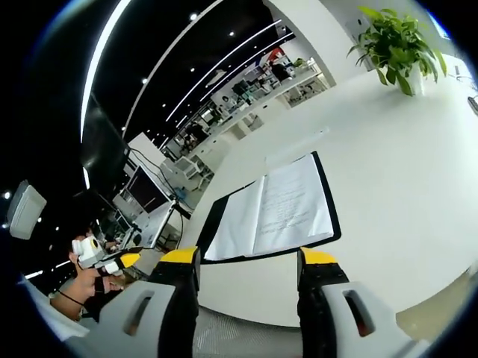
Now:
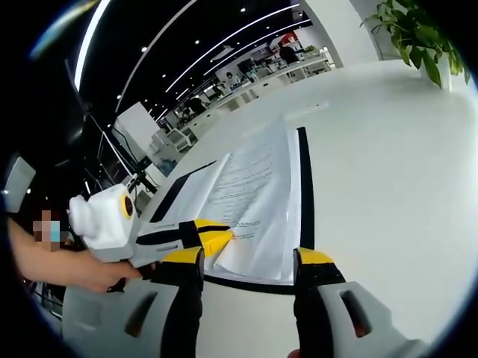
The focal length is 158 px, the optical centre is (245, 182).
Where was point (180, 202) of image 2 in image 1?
[231, 217]
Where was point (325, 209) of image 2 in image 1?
[339, 199]
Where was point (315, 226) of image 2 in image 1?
[336, 208]
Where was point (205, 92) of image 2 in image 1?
[202, 117]
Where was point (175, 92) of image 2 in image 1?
[175, 120]
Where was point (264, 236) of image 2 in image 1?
[311, 218]
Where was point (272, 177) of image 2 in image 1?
[304, 188]
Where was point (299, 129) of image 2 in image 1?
[312, 153]
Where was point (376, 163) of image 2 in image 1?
[363, 169]
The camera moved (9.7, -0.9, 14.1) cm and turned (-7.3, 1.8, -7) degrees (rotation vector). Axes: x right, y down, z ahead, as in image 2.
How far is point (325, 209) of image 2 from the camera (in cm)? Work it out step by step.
Same point in image 1: (339, 199)
Lens distortion: too large to triangulate
Depth: about 16.0 cm
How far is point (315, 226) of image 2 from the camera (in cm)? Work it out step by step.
Same point in image 1: (336, 208)
Lens distortion: too large to triangulate
Depth: about 15.3 cm
